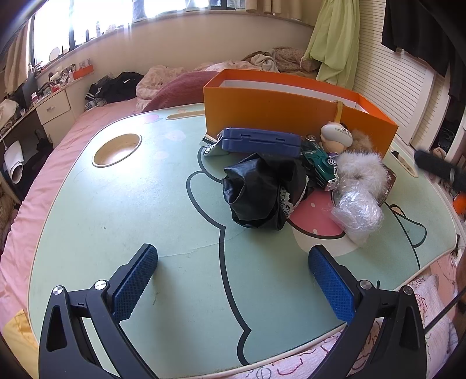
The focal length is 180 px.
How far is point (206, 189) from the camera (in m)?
0.15
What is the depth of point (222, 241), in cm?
11.9
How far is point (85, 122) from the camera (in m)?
0.67
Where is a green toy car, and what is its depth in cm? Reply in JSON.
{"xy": [317, 161], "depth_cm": 14.9}
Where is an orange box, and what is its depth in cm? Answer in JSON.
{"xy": [266, 100], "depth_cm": 15.7}
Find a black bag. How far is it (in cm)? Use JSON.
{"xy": [253, 183], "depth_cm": 9.8}
